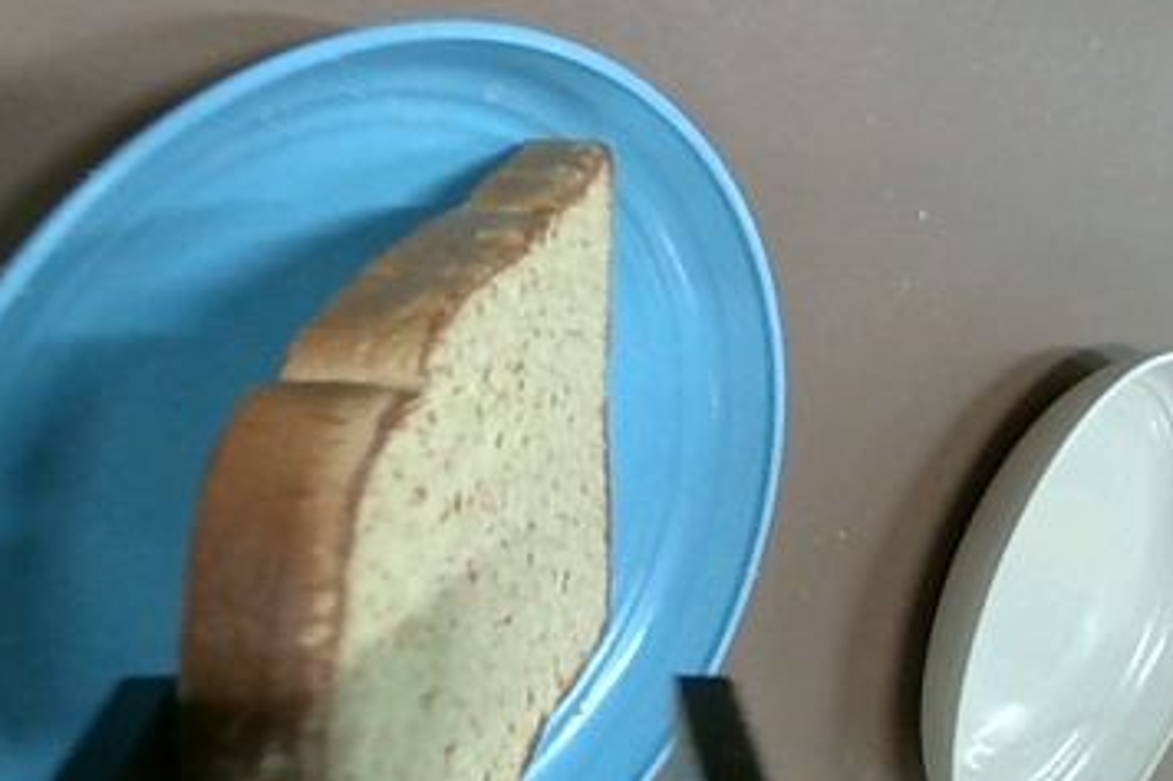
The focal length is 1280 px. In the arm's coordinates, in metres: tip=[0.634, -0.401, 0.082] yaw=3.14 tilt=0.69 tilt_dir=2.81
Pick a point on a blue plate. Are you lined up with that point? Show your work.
Blue plate: at (70, 436)
Where the gripper would land if lowered vertically: (427, 734)
Gap right in the image ≈ -0.017 m
Gap up in the image ≈ 0.021 m
Image right, in the arm's axes = (cos(yaw), sin(yaw)) = (cos(3.14), sin(3.14)) = (-1.000, 0.002)
Image up, in the arm's axes = (-sin(yaw), cos(yaw)) = (-0.002, -1.000)
Move = gap right × image right + gap up × image up = -0.017 × (-1.000, 0.002) + 0.021 × (-0.002, -1.000) = (0.017, -0.021) m
Target = tip + move = (0.634, -0.401) + (0.017, -0.021) = (0.651, -0.422) m
Length of the move = √(0.017² + (-0.021)²) = 0.027 m
Lined up (within 0.02 m)? 0.027 ≥ 0.02, so no
